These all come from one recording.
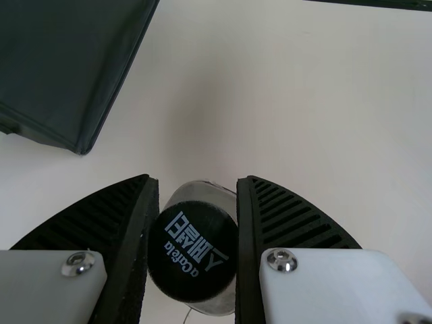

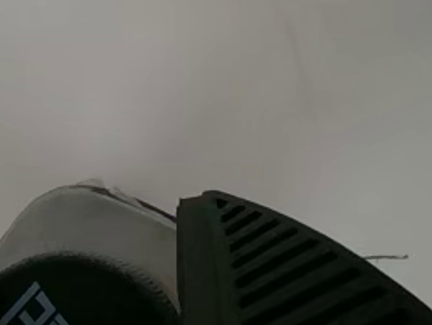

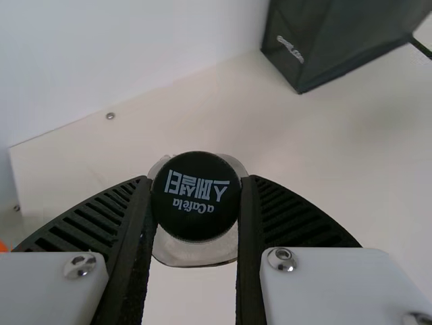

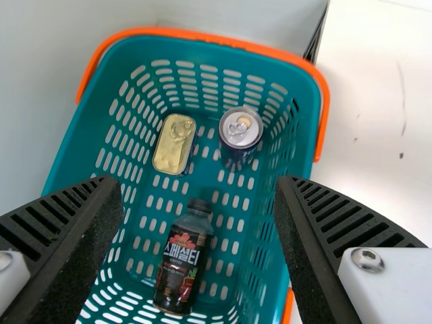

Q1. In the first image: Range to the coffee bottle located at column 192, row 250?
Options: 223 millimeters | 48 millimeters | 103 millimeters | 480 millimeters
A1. 103 millimeters

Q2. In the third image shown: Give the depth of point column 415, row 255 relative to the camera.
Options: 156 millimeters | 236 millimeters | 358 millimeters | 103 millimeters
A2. 358 millimeters

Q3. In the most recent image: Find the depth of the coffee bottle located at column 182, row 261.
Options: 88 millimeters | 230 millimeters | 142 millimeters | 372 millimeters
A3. 372 millimeters

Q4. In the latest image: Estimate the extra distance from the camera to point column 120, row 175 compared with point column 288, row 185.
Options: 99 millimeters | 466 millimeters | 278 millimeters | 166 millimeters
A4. 278 millimeters

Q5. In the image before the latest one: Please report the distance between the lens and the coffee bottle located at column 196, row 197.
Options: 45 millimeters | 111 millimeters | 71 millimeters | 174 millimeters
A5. 111 millimeters

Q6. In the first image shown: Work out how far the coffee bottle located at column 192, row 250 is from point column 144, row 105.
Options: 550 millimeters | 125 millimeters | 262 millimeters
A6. 262 millimeters

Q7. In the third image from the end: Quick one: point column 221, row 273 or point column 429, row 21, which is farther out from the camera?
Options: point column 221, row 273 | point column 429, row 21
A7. point column 429, row 21

